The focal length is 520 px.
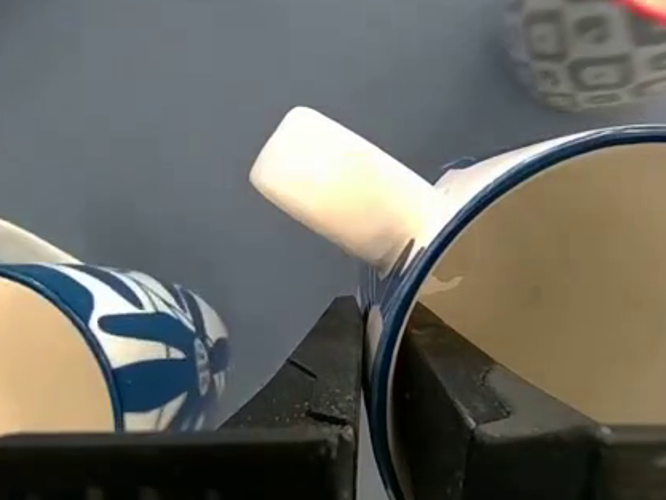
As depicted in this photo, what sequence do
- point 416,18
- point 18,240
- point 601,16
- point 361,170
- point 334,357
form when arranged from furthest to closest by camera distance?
point 416,18, point 18,240, point 601,16, point 361,170, point 334,357

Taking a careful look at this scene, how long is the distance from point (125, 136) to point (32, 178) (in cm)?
5.5

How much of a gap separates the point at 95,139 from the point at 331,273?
5.48 inches

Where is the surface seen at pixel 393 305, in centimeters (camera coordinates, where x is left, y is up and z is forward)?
(-1.0, -0.9, 8.1)

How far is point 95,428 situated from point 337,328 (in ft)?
0.30

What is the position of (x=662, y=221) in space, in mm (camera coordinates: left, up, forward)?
(-72, 6, 110)

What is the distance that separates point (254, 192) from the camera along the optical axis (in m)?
0.25

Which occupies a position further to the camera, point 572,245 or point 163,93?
point 163,93

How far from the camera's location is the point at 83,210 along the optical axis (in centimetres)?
26.3

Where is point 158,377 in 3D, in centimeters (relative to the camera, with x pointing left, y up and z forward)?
(5.1, -3.7, 15.2)

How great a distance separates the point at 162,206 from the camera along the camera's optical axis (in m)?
0.26

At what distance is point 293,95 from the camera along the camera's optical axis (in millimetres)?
246

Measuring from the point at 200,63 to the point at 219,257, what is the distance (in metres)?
0.10

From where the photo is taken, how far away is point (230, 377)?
24.6 cm

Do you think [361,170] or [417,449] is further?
[361,170]

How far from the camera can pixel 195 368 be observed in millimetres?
173

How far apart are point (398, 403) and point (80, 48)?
25.9 centimetres

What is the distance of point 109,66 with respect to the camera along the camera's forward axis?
26.2 cm

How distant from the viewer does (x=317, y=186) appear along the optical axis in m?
0.10

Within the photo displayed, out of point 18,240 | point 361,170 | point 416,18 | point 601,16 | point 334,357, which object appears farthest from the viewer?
point 416,18

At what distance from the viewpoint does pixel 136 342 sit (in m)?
0.15

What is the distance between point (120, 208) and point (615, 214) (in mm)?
224

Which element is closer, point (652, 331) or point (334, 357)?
point (334, 357)
